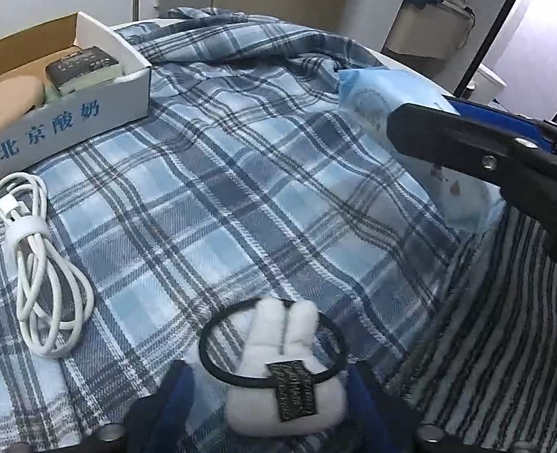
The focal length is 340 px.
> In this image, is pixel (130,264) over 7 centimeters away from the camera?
yep
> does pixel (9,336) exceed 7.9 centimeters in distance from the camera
yep
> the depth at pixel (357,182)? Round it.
21 centimeters
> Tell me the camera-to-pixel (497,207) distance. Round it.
11 centimeters
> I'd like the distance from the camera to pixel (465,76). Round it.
199 centimeters
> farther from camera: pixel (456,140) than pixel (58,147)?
nope
